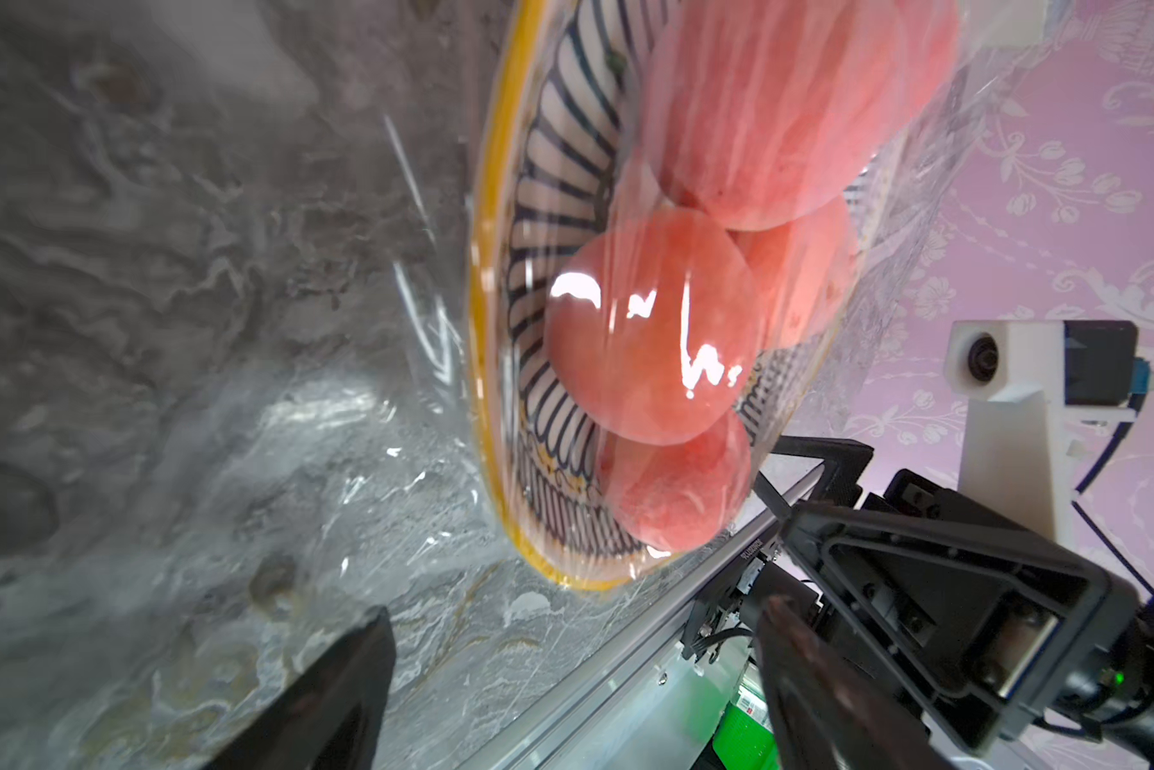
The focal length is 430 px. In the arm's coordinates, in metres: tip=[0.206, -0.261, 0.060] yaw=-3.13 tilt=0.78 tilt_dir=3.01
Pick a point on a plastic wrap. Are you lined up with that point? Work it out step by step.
Plastic wrap: at (699, 132)
Going straight down, the gripper lands at: (459, 497)
Gap right in the image: about 0.046 m
Gap up in the image: about 0.086 m
Image right, in the arm's axes = (cos(yaw), sin(yaw)) = (cos(-3.13), sin(-3.13)) = (-1.000, -0.012)
Image up, in the arm's axes = (-sin(yaw), cos(yaw)) = (0.012, -1.000)
Move = gap right * image right + gap up * image up = 0.046 * (-1.000, -0.012) + 0.086 * (0.012, -1.000) = (-0.045, -0.087) m
Goal = tip + move = (0.206, -0.261) + (-0.045, -0.087) = (0.161, -0.348) m
Distance to move = sqrt((-0.045)^2 + (-0.087)^2) = 0.098 m
Lined up (within 0.02 m)? 0.098 >= 0.02, so no
